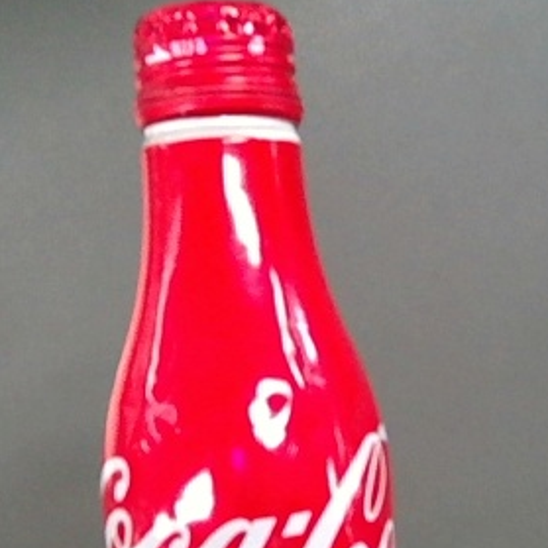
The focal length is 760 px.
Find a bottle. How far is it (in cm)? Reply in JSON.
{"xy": [248, 521], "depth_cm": 11.2}
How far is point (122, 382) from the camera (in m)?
0.125
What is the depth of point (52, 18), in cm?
46.4
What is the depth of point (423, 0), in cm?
48.8
